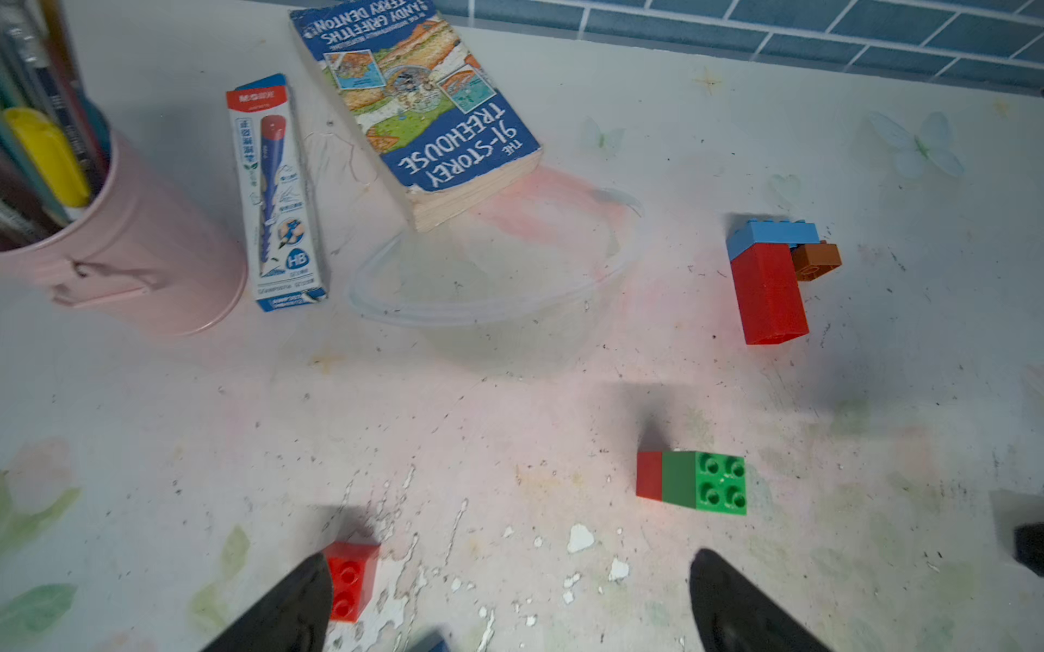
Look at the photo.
Operator: If the camera panned left, would the blue square located at column 882, row 21's distance from the centre of the view grow?
Robot: Yes
Operator: If a sonar at the camera pinged, whose echo would come back first, the blue square located at column 882, row 21 or the red square located at column 353, row 560?
Robot: The red square
Operator: If I want a cropped picture showing the red square located at column 353, row 560 without the blue square located at column 882, row 21, should I cut from the right or left side?
Robot: Right
